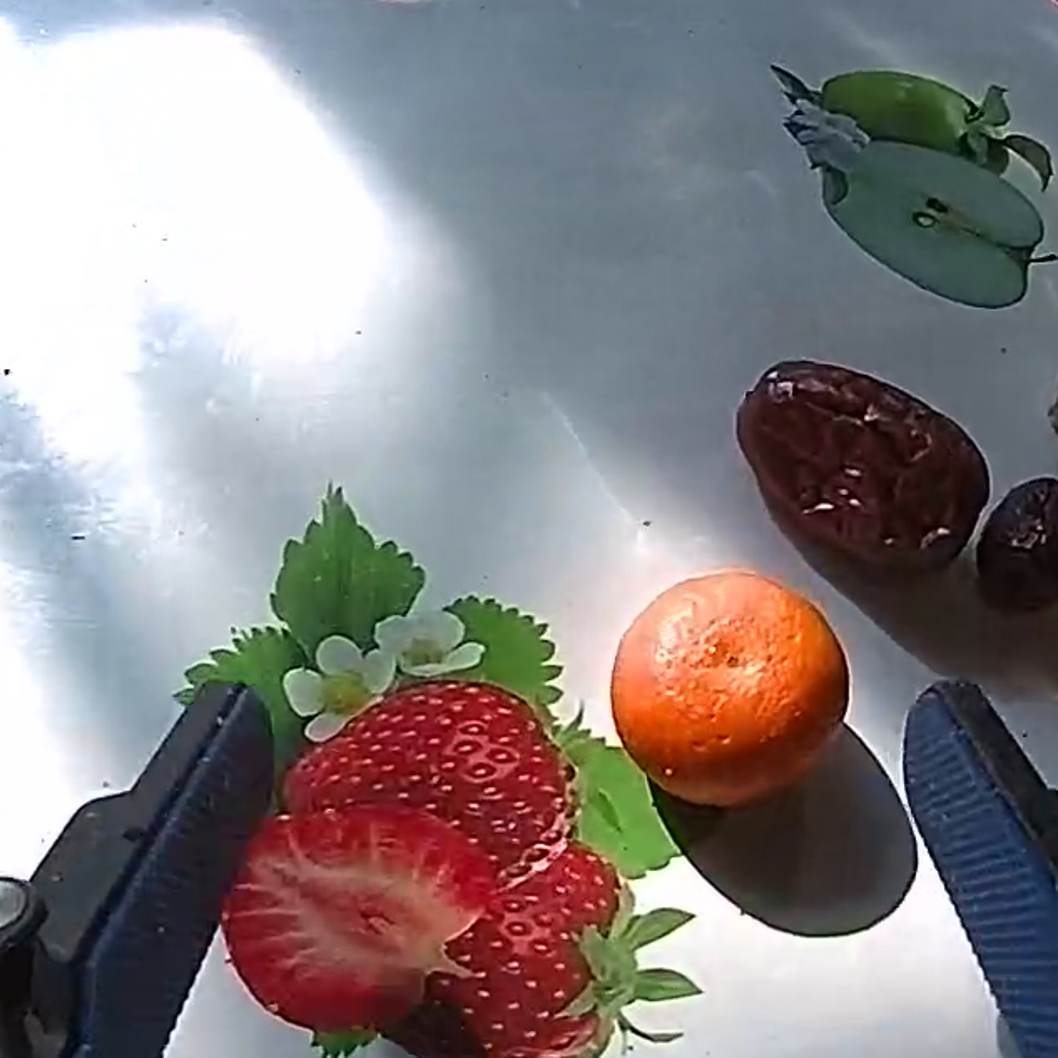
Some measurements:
> Sliding the lone tangerine at x=731, y=686 straight sideways out of the frame, which way is the longer trip, left or right?
left
> Pulling the lone tangerine at x=731, y=686 to centre it in the picture: is the trailing edge its left or right side?
right
